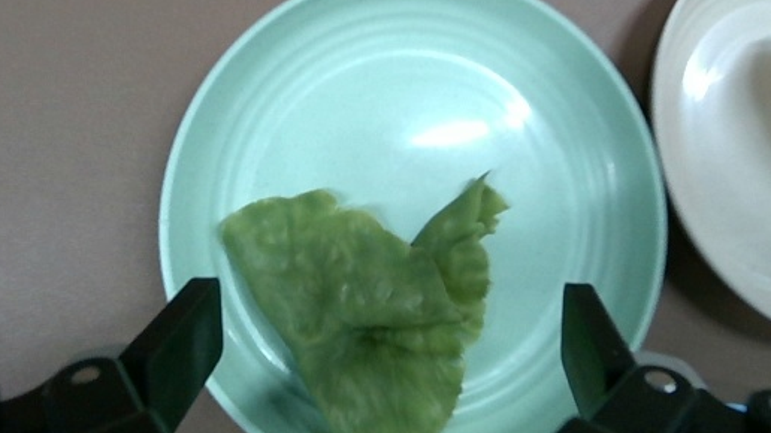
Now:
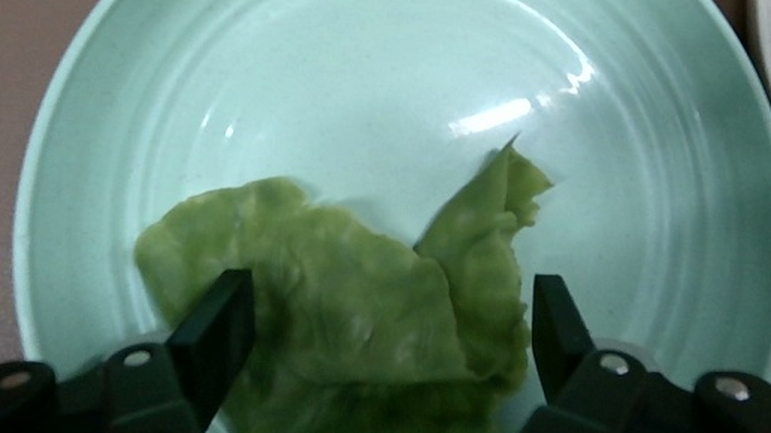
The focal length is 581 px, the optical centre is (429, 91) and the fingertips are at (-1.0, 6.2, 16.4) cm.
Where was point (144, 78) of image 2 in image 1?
[234, 114]
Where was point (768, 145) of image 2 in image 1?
[653, 183]
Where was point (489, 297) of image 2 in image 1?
[469, 277]
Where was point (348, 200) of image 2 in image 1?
[369, 205]
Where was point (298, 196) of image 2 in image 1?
[332, 202]
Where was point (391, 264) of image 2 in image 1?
[396, 250]
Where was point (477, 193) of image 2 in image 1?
[459, 208]
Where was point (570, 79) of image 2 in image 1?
[525, 127]
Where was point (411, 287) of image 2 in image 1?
[410, 265]
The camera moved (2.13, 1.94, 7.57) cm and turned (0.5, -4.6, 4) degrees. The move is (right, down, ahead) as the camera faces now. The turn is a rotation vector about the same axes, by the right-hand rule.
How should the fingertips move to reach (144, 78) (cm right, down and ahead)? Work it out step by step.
In image 1: (234, 114)
Lens distortion: small
With the camera's turn undone = (234, 114) rotated by (-0.5, 4.6, -4) degrees = (287, 130)
Disparity in x = 287 − 144 = 143 px
Pixels from centre = 287 − 429 = -142 px
Depth = (focal length × move right − pixels from centre × move ahead) ÷ disparity = (581 × 2.13 − (-142) × 7.57) ÷ 143 = (1237.53 − (-1074.94)) ÷ 143 = 2312.47 ÷ 143 = 16.2 cm
Right of the camera = (x − centre x) × depth ÷ focal length = (144 − 429) × 16.2 ÷ 581 = -7.9 cm
Down from the camera = (y − centre y) × depth ÷ focal length = (78 − 91) × 16.2 ÷ 581 = -0.4 cm
Offset = (right, down, depth) − fingertips = (-7.9, -0.4, 16.2) − (-1.0, 6.2, 16.4) = (-6.9, -6.6, -0.2) cm
Would the fingertips close on that exact spot? no
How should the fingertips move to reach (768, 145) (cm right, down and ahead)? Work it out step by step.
In image 1: (653, 183)
Lens distortion: small
With the camera's turn undone = (653, 183) rotated by (-0.5, 4.6, -4) degrees = (715, 173)
Disparity in x = 715 − 768 = -53 px
Pixels from centre = 715 − 429 = 286 px
Depth = (focal length × move right − pixels from centre × move ahead) ÷ disparity = (581 × 2.13 − 286 × 7.57) ÷ (-53) = (1237.53 − 2165.02) ÷ (-53) = -927.49 ÷ (-53) = 17.5 cm
Right of the camera = (x − centre x) × depth ÷ focal length = (768 − 429) × 17.5 ÷ 581 = 10.2 cm
Down from the camera = (y − centre y) × depth ÷ focal length = (145 − 91) × 17.5 ÷ 581 = 1.6 cm
Offset = (right, down, depth) − fingertips = (10.2, 1.6, 17.5) − (-1.0, 6.2, 16.4) = (11.2, -4.6, 1.1) cm
Would the fingertips close on that exact spot? no
